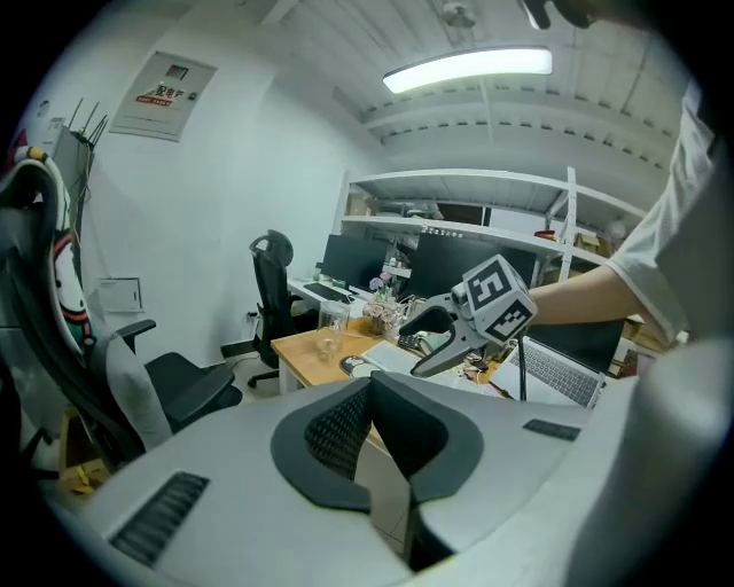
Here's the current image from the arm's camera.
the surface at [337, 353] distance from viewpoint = 561 millimetres
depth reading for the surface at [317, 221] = 1638 millimetres
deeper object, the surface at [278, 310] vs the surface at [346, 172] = the surface at [346, 172]
